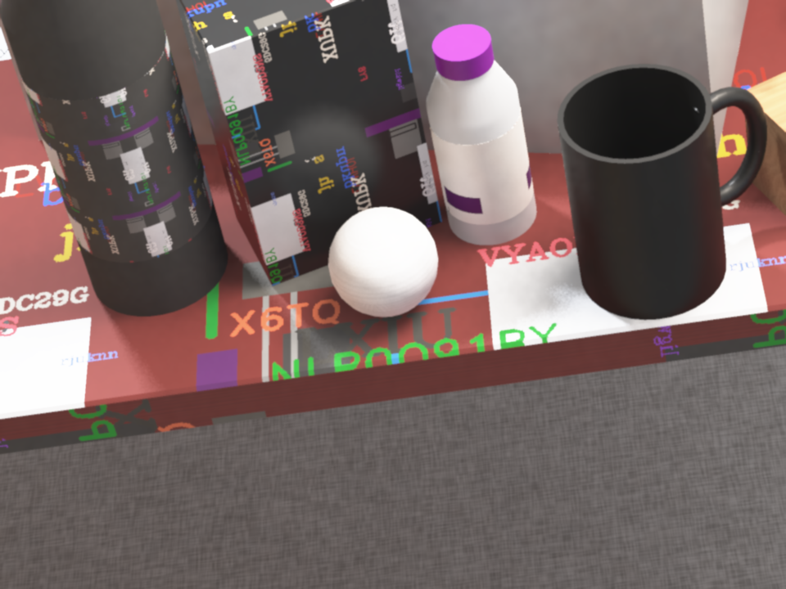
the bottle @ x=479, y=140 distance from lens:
124 cm
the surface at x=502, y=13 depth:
127 cm
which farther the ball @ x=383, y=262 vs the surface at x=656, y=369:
the surface at x=656, y=369
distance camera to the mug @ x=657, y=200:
117 cm
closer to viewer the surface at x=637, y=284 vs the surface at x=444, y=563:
the surface at x=637, y=284
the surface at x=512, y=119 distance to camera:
124 cm
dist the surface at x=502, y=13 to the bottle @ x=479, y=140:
8 cm
